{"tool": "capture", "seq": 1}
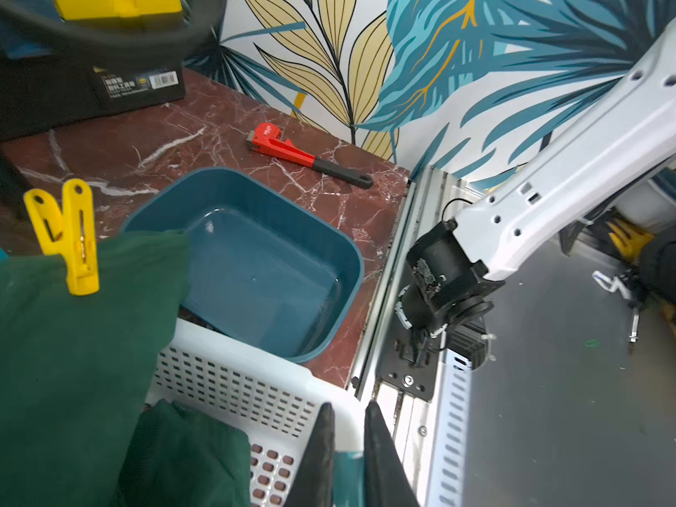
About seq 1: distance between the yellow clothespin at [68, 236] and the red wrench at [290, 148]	15.1 inches.
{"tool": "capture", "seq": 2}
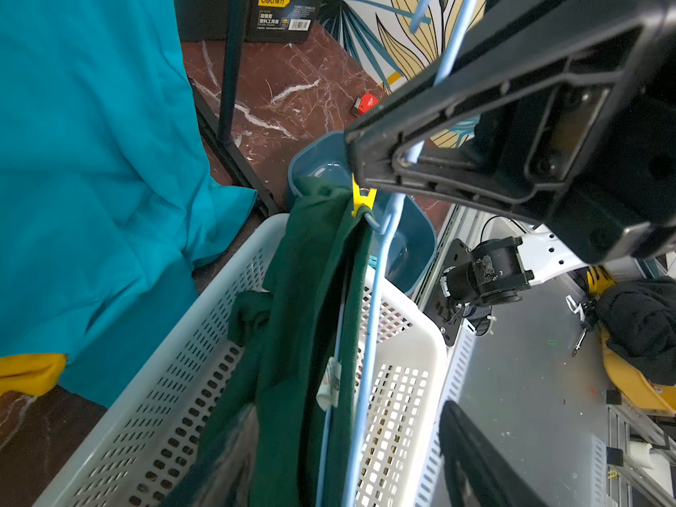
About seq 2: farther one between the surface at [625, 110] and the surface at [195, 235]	The surface at [195, 235].
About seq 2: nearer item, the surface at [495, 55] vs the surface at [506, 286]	The surface at [495, 55].
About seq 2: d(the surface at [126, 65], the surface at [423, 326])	14.8 inches.
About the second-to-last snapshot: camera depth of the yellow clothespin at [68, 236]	5.9 inches.
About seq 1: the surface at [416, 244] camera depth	11.4 inches.
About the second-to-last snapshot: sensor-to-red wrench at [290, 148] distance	19.4 inches.
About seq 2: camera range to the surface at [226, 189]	14.9 inches.
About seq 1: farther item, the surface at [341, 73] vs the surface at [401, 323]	The surface at [341, 73].
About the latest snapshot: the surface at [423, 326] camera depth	13.7 inches.
